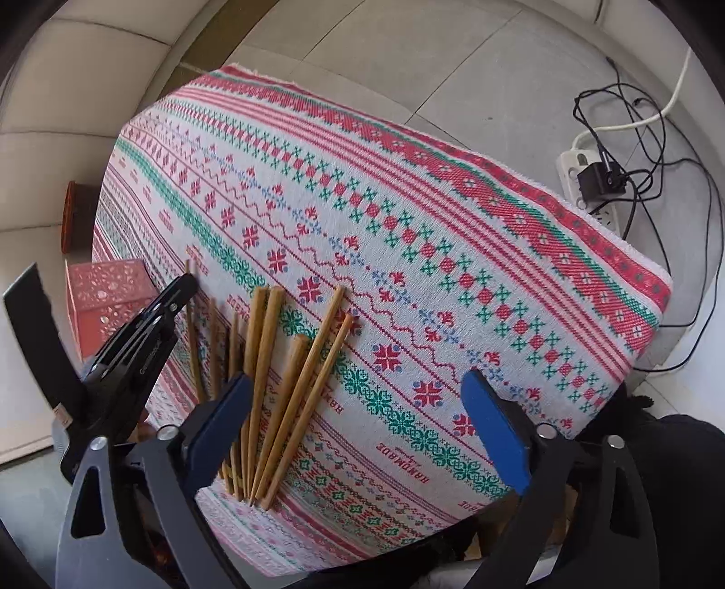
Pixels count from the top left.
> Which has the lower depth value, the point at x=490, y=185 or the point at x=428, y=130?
the point at x=490, y=185
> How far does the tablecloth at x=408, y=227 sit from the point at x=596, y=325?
4.2 inches
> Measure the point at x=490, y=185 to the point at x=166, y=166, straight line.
11.6 inches
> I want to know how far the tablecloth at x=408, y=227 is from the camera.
5.1 inches
